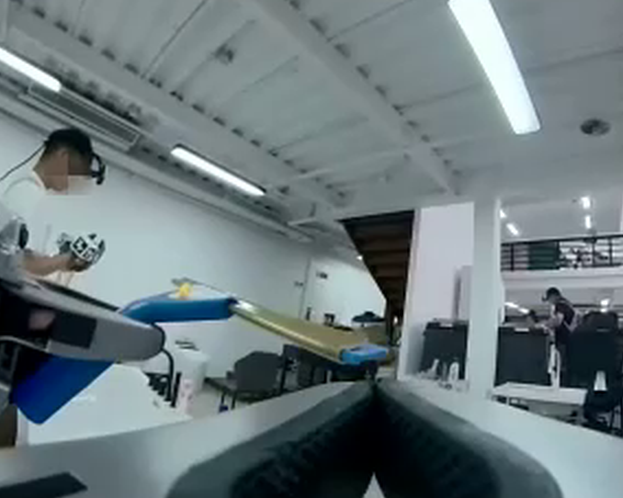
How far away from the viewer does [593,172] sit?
98.11 inches

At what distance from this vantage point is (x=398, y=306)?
5.898 metres

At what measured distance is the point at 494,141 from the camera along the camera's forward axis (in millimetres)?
2770

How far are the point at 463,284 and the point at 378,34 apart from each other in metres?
3.811

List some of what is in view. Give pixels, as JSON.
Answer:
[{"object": "squeegee", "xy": [216, 314]}]

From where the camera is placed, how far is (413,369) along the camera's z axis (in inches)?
147.73

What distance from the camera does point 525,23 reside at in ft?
4.919

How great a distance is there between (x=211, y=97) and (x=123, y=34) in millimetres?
1010

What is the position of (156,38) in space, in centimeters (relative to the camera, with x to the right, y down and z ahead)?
(-136.7, -171.3, 242.6)

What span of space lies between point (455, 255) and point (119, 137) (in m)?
4.804

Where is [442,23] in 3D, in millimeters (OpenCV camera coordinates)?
(790, -1443, 1719)

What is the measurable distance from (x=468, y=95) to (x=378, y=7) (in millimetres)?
1046

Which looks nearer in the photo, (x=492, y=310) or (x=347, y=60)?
(x=347, y=60)

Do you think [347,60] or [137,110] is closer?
[347,60]

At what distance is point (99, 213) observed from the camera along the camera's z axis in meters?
4.381

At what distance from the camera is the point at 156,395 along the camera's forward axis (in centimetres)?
200.5

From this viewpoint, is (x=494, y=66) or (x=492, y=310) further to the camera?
(x=492, y=310)

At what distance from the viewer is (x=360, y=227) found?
5.151 metres
